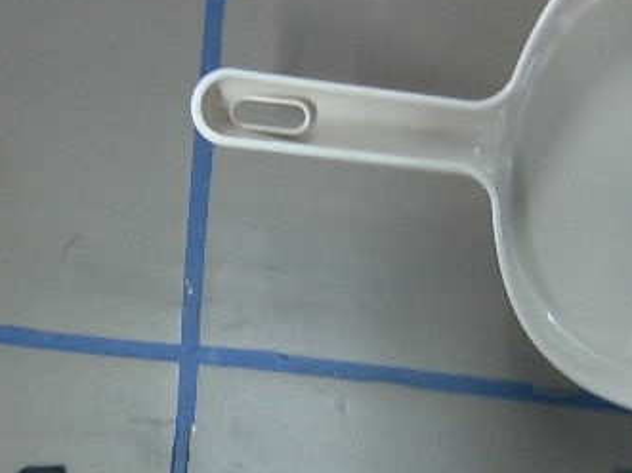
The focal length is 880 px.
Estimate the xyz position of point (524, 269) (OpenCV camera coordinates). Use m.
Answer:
(0.099, 0.016, 0.429)

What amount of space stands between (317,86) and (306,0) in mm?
42

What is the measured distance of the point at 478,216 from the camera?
434mm

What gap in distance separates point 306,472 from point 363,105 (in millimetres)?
183

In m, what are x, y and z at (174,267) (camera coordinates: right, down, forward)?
(-0.071, 0.016, 0.440)

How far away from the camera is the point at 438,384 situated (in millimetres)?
433

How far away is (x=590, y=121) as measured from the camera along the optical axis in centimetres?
42.9

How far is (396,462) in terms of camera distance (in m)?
0.43

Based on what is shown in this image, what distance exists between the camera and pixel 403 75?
43.7 cm

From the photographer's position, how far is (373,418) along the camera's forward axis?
0.43 meters

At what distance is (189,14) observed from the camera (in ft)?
1.46

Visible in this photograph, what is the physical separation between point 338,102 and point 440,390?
150 millimetres

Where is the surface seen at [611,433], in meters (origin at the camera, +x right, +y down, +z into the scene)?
(0.142, 0.095, 0.427)

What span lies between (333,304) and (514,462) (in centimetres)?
11.7

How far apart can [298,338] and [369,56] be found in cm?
14.3

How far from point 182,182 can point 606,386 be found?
0.743ft

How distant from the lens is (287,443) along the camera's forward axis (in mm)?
435

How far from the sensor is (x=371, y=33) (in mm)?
439
